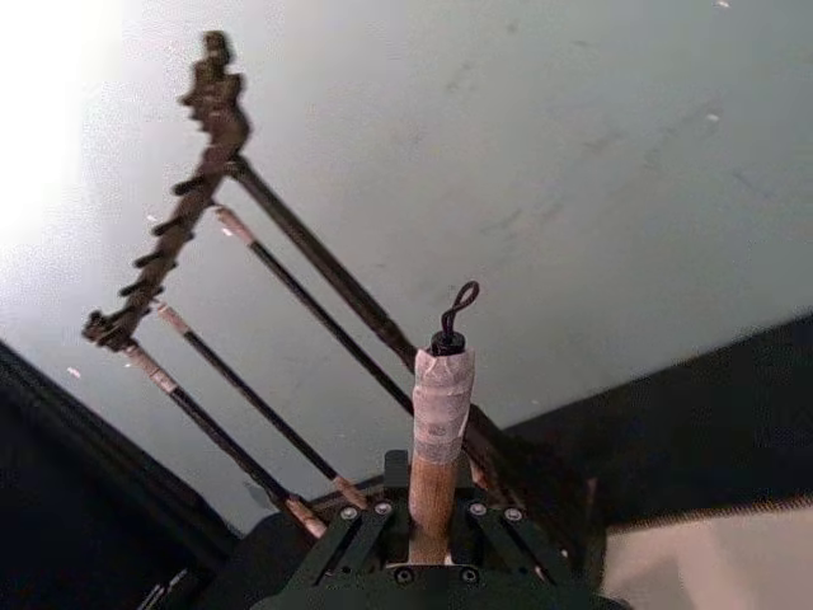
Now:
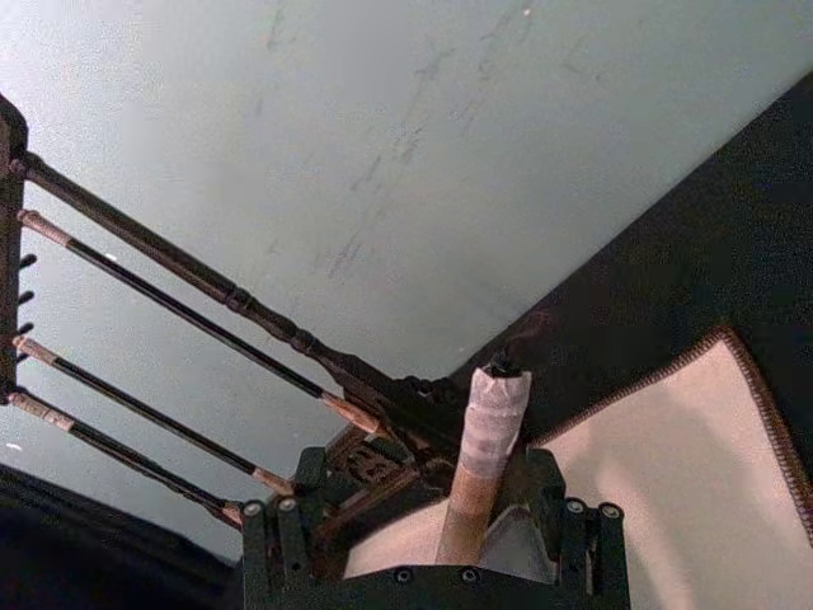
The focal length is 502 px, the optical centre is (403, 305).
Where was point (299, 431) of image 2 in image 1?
[347, 433]
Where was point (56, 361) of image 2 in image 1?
[189, 333]
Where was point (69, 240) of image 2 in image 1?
[253, 241]
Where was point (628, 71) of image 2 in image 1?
[798, 195]
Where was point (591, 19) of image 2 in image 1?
[777, 139]
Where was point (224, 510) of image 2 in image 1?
[287, 501]
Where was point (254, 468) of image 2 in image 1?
[335, 475]
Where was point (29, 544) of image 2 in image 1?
[65, 465]
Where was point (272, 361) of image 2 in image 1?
[400, 393]
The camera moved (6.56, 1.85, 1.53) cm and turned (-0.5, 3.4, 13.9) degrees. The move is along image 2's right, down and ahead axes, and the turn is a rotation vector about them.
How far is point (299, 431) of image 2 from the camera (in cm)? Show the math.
Match in image 1: (347, 433)
Lens distortion: small
Without the rotation = (347, 433) rotated by (0.5, -3.4, -13.9) degrees = (349, 443)
Disparity in x = 349 - 299 = 50 px
Pixels from centre = 349 - 403 = -54 px
Depth = (focal length * move right - pixels from centre * move ahead) / disparity = (502 * 6.56 - (-54) * 1.53) / 50 = (3293.12 - (-82.62)) / 50 = 3375.74 / 50 = 67.5 cm
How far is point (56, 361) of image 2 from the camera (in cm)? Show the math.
Match in image 1: (189, 333)
Lens distortion: small
Without the rotation = (189, 333) rotated by (0.5, -3.4, -13.9) degrees = (166, 385)
Disparity in x = 166 - 56 = 110 px
Pixels from centre = 166 - 403 = -237 px
Depth = (focal length * move right - pixels from centre * move ahead) / disparity = (502 * 6.56 - (-237) * 1.53) / 110 = (3293.12 - (-362.61)) / 110 = 3655.73 / 110 = 33.2 cm
